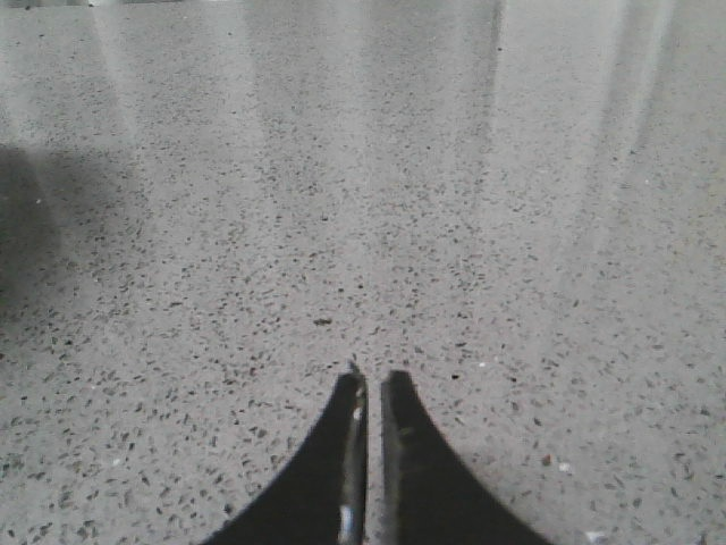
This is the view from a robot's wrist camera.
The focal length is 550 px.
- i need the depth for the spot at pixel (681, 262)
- ~21.2cm.
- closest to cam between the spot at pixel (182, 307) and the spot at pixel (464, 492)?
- The spot at pixel (464, 492).
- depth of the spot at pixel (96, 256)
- ~22.5cm.
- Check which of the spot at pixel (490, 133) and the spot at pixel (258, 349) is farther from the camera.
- The spot at pixel (490, 133).
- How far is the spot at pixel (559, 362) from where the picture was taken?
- ~17.3cm.
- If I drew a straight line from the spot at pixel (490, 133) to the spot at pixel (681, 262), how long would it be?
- ~13.0cm.
